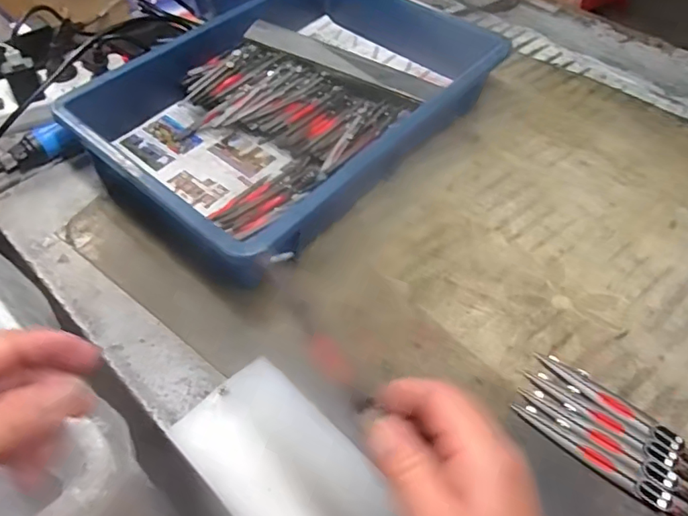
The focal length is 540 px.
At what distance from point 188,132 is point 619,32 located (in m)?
0.626

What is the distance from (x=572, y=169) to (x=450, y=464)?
456 mm

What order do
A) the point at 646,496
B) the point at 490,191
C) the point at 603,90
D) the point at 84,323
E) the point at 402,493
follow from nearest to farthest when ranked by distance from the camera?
the point at 402,493, the point at 646,496, the point at 84,323, the point at 490,191, the point at 603,90

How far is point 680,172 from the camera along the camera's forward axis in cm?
61.8

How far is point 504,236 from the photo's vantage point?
0.546 meters

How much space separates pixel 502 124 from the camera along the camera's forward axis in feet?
2.045

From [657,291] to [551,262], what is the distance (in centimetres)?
9.2

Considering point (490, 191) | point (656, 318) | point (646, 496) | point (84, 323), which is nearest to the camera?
point (646, 496)

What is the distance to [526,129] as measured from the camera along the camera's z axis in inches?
24.69

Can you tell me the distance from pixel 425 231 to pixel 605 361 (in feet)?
0.610

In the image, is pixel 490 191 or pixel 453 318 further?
pixel 490 191

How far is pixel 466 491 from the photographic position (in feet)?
0.767

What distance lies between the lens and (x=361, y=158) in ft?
1.609

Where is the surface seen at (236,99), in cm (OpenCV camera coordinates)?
(-12.1, -17.8, 59.1)

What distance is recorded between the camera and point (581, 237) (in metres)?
0.554

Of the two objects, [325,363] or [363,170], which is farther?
[363,170]

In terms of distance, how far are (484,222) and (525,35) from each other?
360 millimetres

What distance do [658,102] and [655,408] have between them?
1.381 ft

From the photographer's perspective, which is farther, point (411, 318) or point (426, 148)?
point (426, 148)

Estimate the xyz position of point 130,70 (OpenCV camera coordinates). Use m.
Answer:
(-0.236, -0.206, 0.568)

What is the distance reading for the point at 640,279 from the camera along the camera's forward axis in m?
0.530

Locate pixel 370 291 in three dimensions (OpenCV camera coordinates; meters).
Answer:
(0.023, 0.030, 0.489)

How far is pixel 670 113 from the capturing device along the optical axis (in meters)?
0.682
